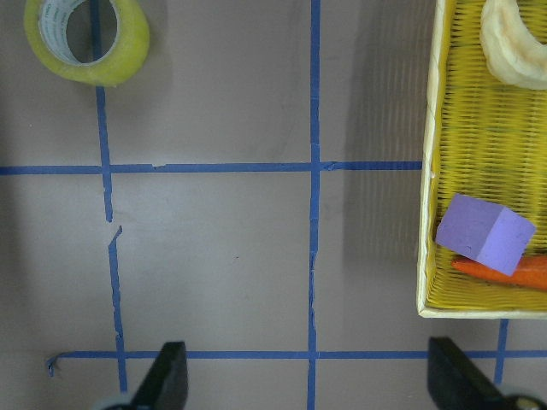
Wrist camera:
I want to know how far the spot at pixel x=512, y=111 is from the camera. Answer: 43.6 centimetres
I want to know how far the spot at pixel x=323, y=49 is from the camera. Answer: 43.4 centimetres
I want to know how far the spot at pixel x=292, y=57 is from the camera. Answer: 43.6 centimetres
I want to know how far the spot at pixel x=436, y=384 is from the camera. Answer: 13.9 centimetres
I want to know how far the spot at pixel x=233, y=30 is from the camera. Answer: 43.3 centimetres
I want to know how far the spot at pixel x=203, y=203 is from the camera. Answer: 46.6 centimetres
